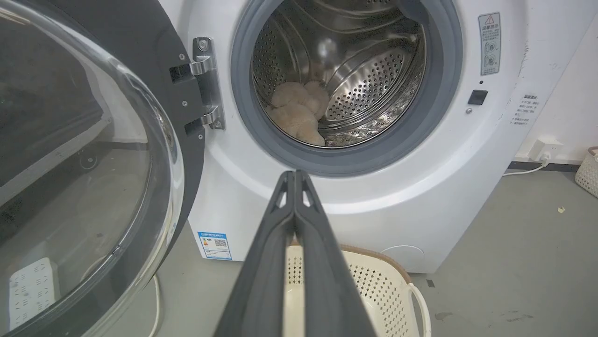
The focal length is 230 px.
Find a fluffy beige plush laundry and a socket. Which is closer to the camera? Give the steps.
Fluffy beige plush laundry: at (314, 89), depth: about 66.7 cm
Socket: at (547, 145), depth: about 89.3 cm
Depths: 66.7 < 89.3
Answer: fluffy beige plush laundry
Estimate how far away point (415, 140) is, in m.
0.380
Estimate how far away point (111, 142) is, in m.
0.231
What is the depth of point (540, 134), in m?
0.896
